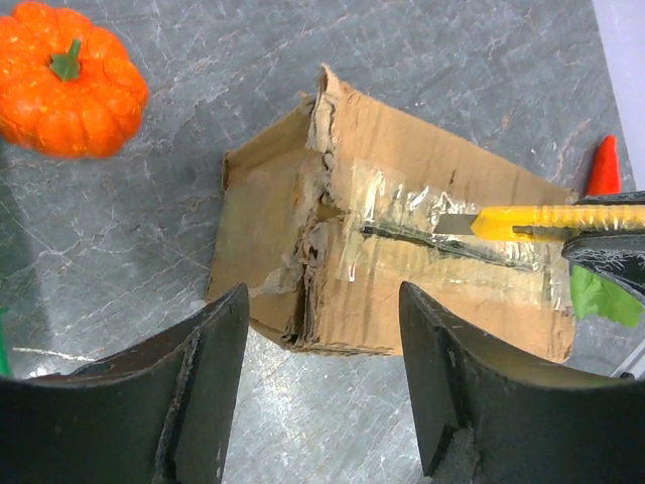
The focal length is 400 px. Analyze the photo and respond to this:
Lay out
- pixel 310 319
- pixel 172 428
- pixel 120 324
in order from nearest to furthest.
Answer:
pixel 172 428, pixel 310 319, pixel 120 324

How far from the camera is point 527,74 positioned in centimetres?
47.6

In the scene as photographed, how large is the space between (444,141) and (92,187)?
8.40 inches

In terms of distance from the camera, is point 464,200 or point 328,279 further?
point 464,200

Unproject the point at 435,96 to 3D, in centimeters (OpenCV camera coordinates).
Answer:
(10.8, -14.8, 39.6)

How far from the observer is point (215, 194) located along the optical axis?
28.3 cm

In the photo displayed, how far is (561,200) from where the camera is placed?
0.839 feet

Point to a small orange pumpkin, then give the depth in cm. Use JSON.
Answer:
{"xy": [69, 79], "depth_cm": 19.7}

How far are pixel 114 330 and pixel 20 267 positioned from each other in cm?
6.3

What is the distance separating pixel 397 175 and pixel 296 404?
201mm

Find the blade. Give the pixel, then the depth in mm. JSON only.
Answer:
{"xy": [459, 222], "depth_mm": 192}

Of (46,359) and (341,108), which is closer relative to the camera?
(341,108)

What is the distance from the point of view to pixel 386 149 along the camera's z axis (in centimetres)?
19.3

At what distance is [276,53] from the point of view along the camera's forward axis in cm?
31.2

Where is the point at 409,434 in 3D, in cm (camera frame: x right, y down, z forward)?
(7.4, 17.4, 35.8)

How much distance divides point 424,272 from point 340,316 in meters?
0.06

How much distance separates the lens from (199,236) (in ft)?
0.90

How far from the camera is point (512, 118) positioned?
1.495 feet

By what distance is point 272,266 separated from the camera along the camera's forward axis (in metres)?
0.18
